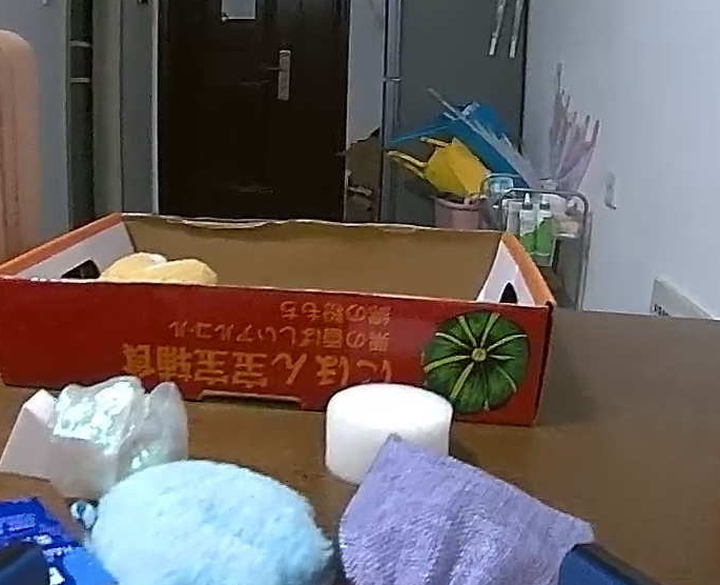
The camera's distance to the spot at pixel column 262, row 440 comes out to 0.394 m.
From the viewpoint of this photo, the spot at pixel column 311, row 270 is 0.637 m away.
The spot at pixel column 245, row 71 lies at roughly 4.643 m from the camera.
As the crow flies, the spot at pixel column 262, row 440 to the spot at pixel column 204, row 206 is 4.604 m.
The spot at pixel column 595, row 392 lies at roughly 0.483 m from the camera.
